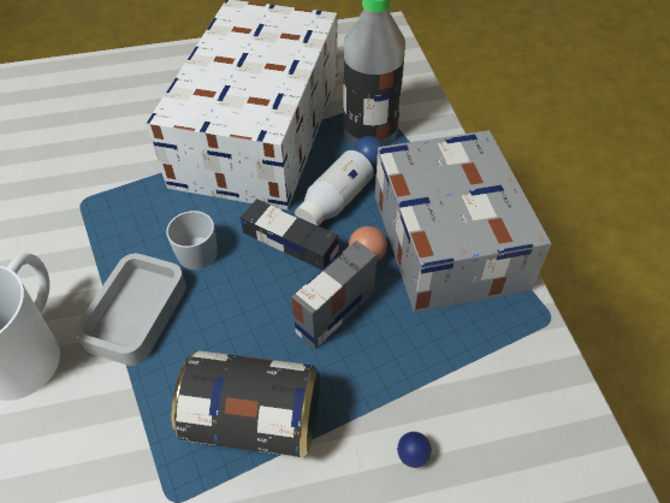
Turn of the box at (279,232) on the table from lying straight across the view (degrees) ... 30
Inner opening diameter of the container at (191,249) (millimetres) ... 45
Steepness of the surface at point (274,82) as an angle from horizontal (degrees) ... 0
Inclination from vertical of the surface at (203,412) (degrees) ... 49
